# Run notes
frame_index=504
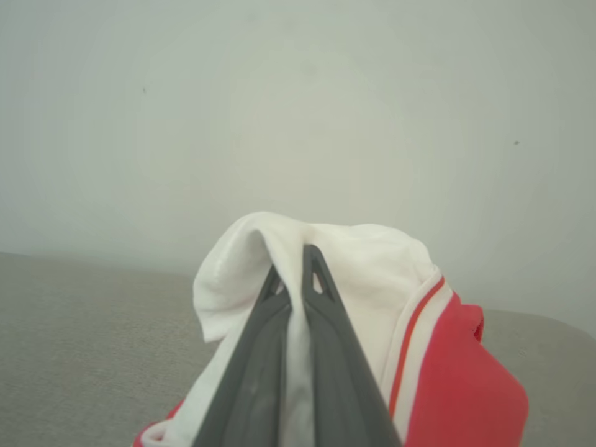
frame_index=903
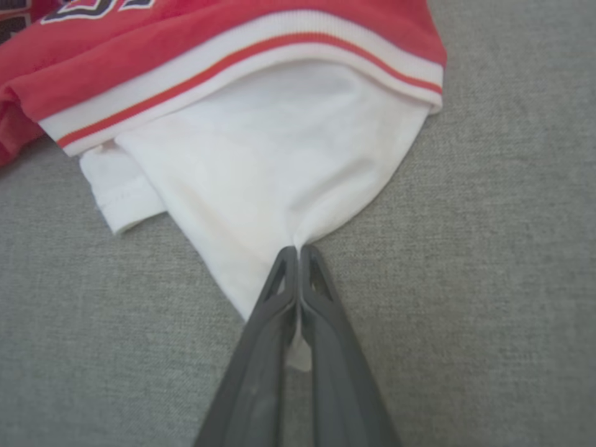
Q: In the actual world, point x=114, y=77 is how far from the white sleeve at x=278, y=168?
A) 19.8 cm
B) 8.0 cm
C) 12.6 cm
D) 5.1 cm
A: B
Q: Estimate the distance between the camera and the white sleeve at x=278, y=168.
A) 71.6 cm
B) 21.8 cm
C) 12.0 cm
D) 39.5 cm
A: C
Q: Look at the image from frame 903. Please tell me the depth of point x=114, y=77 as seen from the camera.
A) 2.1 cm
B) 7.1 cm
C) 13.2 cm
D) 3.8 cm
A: C
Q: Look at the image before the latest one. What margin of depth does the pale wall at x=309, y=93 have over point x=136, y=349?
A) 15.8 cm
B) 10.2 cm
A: A
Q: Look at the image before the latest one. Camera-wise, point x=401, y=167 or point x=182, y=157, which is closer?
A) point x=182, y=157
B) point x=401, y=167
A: B
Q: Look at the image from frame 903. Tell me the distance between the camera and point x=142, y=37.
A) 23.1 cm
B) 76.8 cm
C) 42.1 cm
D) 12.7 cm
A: D
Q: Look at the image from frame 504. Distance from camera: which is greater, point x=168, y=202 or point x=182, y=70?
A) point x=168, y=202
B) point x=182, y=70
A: A
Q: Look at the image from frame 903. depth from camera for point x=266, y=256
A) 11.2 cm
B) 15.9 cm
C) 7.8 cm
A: A
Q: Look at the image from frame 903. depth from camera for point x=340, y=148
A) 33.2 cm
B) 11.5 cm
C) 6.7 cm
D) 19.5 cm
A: B
